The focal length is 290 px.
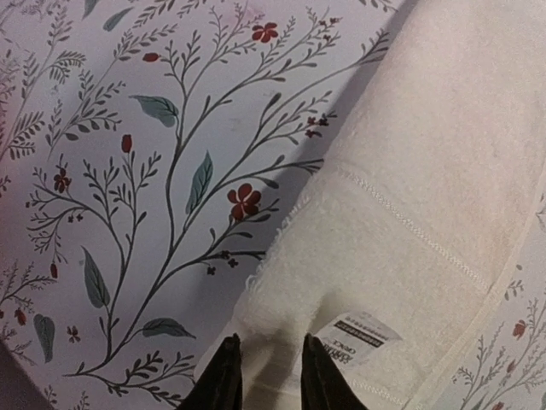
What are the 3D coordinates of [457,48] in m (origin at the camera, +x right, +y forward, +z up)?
(0.111, 0.132, 0.091)

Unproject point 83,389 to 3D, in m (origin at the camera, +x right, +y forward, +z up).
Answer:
(-0.113, 0.125, -0.114)

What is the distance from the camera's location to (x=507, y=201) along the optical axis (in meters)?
0.125

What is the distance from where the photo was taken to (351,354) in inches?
4.75

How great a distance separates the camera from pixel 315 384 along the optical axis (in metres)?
0.065

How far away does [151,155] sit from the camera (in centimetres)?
13.4

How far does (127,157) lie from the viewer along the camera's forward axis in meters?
0.134

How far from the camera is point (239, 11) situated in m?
0.139

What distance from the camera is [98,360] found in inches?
4.97

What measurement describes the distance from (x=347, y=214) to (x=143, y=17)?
16.3 centimetres

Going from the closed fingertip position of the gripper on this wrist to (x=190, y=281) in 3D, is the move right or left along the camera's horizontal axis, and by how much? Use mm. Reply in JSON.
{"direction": "left", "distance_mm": 37}

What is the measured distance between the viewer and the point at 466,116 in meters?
0.128

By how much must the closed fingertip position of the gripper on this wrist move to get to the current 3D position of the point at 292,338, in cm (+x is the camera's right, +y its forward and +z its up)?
(0.9, 2.8, -1.0)

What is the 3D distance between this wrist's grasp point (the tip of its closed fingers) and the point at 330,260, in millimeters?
48

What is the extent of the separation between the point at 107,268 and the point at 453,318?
0.179m

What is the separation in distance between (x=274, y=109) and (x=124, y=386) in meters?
0.167

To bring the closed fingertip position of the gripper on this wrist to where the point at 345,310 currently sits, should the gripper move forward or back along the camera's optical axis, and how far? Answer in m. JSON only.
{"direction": "forward", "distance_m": 0.029}

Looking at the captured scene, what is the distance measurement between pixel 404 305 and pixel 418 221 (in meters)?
0.040

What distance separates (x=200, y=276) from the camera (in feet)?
0.421

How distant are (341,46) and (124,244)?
0.150 metres

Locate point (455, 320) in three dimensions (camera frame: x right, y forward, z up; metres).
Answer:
(0.095, 0.120, -0.061)

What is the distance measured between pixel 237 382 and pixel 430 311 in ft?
0.319
